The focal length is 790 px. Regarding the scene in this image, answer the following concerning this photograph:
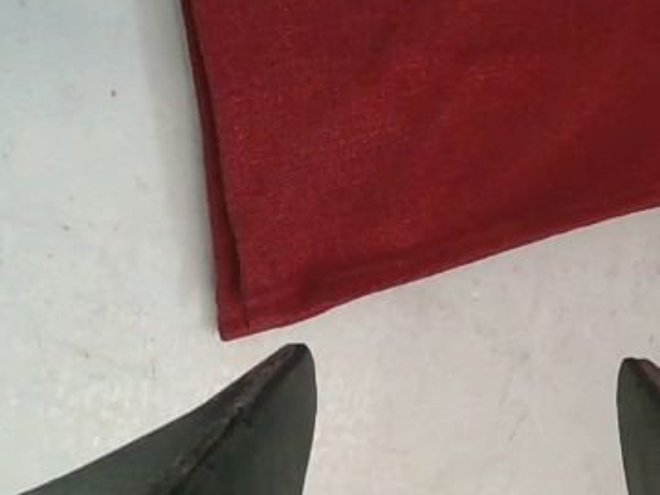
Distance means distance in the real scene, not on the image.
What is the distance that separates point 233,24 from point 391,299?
10.7cm

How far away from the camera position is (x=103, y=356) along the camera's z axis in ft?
0.774

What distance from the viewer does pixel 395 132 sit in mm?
257

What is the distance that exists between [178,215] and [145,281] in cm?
2.1

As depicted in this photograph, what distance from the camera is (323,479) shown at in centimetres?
28.3

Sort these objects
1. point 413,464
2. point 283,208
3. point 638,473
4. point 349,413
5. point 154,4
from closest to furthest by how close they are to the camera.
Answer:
point 638,473
point 154,4
point 283,208
point 349,413
point 413,464

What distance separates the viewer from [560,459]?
1.135 feet

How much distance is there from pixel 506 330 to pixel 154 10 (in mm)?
175

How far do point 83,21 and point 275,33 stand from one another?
49 mm

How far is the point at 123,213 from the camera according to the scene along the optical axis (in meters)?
0.229

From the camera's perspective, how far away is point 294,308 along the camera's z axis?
0.829 ft

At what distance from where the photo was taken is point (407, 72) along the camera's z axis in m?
0.253

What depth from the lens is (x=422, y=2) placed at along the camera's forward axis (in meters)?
0.249

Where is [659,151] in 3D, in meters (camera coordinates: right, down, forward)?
(0.139, -0.041, 0.317)

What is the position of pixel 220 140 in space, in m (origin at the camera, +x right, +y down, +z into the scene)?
(-0.029, -0.029, 0.229)

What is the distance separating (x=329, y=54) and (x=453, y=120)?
5.1cm

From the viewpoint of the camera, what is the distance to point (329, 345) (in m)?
0.271

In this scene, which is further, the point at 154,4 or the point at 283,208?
the point at 283,208

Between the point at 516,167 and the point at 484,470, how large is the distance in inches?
5.12

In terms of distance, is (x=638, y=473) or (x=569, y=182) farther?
(x=569, y=182)

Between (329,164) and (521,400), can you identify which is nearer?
(329,164)

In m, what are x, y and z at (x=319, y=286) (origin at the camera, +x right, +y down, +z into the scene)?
(-0.002, 0.013, 0.254)

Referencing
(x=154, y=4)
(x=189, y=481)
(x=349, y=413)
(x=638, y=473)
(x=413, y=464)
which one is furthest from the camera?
(x=413, y=464)
